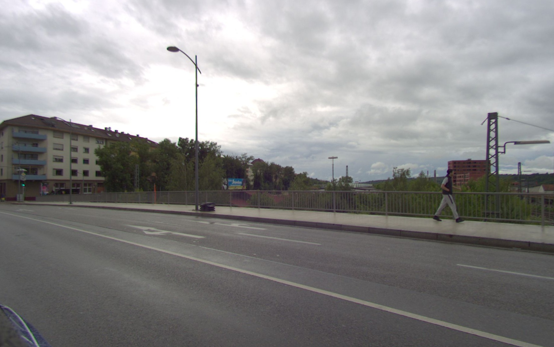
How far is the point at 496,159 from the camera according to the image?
16.2 m

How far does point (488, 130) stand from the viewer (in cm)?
1653

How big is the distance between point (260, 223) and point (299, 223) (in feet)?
6.00

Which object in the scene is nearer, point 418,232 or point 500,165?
point 418,232

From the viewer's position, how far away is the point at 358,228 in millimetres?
10222

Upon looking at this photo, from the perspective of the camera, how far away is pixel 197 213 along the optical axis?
53.4ft

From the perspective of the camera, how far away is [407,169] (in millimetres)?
42042

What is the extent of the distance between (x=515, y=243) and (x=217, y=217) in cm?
1141

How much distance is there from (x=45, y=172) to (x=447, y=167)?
276 feet

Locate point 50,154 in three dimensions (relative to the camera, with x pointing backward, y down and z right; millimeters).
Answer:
(-72166, -4253, -52536)

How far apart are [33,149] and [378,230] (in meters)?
81.7

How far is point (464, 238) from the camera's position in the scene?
8267mm

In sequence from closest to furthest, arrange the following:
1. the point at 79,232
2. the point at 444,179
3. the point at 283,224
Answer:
the point at 79,232 → the point at 444,179 → the point at 283,224

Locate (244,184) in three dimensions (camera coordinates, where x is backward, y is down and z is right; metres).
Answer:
(-61.44, 2.14, -6.47)

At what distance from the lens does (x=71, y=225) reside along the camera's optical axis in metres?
11.8

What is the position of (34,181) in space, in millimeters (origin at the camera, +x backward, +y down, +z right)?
(-68947, 1814, -53994)

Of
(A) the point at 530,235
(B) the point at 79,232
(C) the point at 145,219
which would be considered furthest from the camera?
(C) the point at 145,219

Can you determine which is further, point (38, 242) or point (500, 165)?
point (500, 165)

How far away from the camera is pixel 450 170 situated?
1085cm

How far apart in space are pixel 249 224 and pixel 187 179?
2552cm

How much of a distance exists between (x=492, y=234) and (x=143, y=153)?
76.7 metres

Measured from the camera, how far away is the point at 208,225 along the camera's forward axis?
448 inches

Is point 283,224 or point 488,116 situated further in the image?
point 488,116
